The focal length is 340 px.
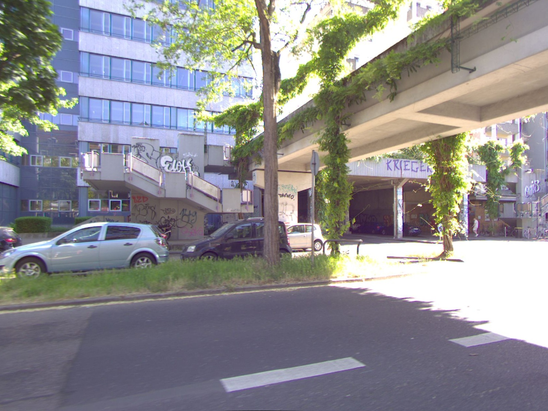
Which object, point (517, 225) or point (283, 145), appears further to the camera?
point (517, 225)

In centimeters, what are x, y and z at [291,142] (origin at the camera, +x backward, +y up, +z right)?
(-1668, 299, 87)

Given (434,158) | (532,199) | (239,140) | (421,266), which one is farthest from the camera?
(532,199)

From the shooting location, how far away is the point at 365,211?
44.2 m

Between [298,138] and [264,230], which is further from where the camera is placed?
[298,138]

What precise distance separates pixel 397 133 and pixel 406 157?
13666 millimetres

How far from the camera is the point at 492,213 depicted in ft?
107

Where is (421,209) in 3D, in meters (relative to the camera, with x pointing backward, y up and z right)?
(-42.66, -0.44, 18.34)

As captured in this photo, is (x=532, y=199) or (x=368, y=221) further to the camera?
(x=368, y=221)

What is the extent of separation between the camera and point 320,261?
29.5 ft

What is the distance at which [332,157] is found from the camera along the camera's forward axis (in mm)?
11933

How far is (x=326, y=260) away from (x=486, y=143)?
30.5 meters

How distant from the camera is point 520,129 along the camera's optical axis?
1948 inches

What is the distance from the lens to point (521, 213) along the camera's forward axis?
3068cm

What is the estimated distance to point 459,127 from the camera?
12812 millimetres

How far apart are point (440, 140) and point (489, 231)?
78.6 ft

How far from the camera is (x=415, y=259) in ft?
41.1

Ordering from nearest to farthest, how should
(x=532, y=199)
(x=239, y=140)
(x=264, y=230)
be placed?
(x=264, y=230)
(x=239, y=140)
(x=532, y=199)

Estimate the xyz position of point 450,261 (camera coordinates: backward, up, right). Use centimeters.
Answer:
(-1213, -192, 624)

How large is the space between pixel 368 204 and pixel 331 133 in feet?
110

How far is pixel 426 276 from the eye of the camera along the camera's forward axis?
29.1 feet

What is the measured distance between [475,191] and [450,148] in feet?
89.3

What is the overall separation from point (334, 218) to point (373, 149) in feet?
20.5
